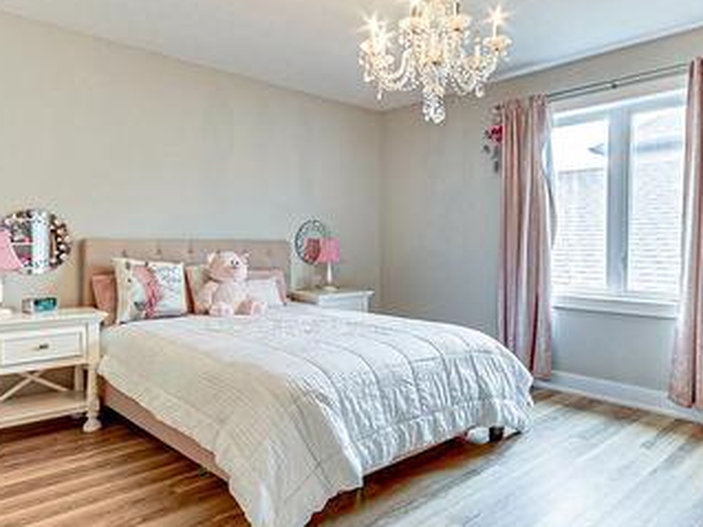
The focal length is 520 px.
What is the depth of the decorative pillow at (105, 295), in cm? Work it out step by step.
Edges: (104, 272), (106, 324)
Real span ≈ 33.3 cm
Span in pixels = √((106 - 104)² + (324 - 272)²) = 52 px
Depth = focal length × real span / span in pixels = 520 × 33.3 / 52 = 333.0 cm
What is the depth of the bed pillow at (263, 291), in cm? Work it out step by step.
Edges: (248, 294), (282, 294)
Real span ≈ 25.8 cm
Span in pixels = 282 - 248 = 34 px
Depth = focal length × real span / span in pixels = 520 × 25.8 / 34 = 394.6 cm
